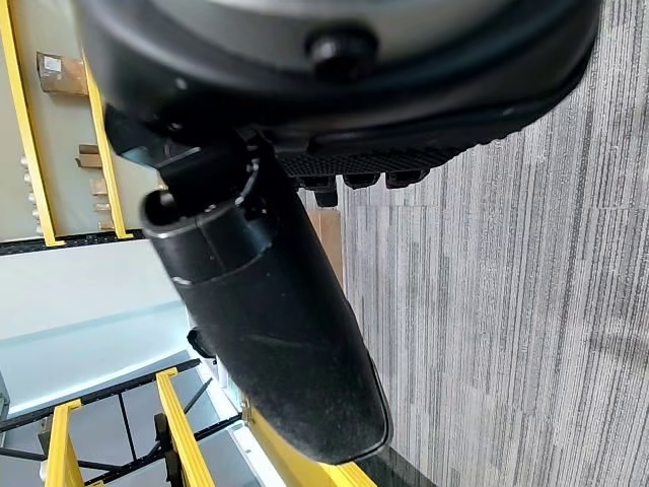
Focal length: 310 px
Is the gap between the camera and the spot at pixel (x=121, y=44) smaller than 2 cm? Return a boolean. false
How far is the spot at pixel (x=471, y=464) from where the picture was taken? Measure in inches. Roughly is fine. about 31 in
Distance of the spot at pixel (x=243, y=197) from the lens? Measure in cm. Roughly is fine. about 6 cm
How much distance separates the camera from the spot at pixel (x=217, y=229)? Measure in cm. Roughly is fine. about 6 cm
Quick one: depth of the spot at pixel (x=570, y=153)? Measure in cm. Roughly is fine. about 51 cm
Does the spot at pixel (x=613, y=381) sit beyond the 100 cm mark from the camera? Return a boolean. false
